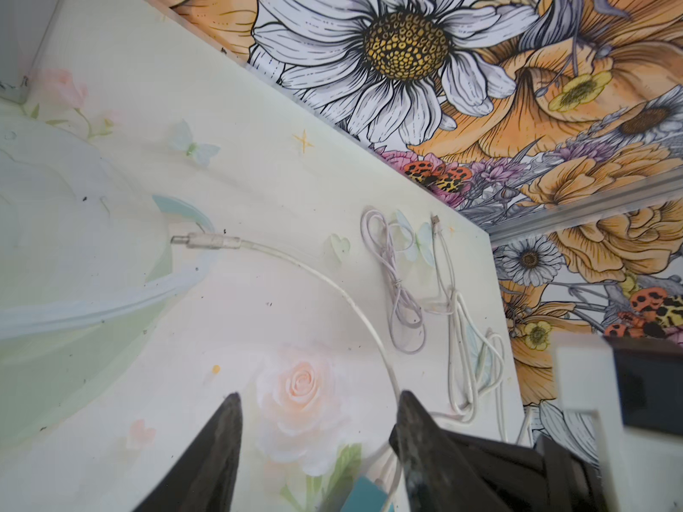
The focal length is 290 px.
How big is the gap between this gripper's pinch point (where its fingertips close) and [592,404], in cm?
12.5

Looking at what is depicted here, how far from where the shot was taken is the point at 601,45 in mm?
351

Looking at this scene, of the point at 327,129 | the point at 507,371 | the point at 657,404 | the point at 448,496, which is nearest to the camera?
the point at 448,496

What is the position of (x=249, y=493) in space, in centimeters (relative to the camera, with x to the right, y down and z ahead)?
(-7.4, 17.5, 22.7)

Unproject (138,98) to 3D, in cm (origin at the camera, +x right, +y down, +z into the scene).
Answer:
(-17.7, -12.9, 23.6)

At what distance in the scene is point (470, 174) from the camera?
0.576 m

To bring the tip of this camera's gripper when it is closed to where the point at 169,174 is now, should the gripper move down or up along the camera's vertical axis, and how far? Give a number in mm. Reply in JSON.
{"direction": "up", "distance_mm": 115}

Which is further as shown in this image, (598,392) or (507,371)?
(507,371)

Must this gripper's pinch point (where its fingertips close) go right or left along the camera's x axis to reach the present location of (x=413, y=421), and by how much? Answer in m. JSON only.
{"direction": "right", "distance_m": 0.026}

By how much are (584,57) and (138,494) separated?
0.595m

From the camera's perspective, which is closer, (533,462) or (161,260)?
(533,462)

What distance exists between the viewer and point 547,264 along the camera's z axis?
710 millimetres

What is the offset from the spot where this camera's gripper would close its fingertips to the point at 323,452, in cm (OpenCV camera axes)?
(-1.2, 12.9, 18.6)

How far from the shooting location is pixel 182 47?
0.904 ft

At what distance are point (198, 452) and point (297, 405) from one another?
0.729 feet

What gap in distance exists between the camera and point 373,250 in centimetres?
41.5

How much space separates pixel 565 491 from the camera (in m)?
0.150

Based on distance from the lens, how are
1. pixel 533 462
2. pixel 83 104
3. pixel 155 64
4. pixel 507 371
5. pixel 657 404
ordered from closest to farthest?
pixel 657 404 → pixel 533 462 → pixel 83 104 → pixel 155 64 → pixel 507 371

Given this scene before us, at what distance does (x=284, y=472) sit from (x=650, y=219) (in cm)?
77.9

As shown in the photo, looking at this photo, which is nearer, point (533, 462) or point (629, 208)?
point (533, 462)

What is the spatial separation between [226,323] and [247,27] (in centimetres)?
31.0

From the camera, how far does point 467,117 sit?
1.464 feet

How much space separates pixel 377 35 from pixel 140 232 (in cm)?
32.2

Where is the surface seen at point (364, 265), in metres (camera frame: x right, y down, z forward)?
(0.030, 0.011, 0.392)

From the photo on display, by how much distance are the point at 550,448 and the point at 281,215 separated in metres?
0.276

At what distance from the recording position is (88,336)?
18.0 centimetres

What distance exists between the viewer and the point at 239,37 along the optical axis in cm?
32.8
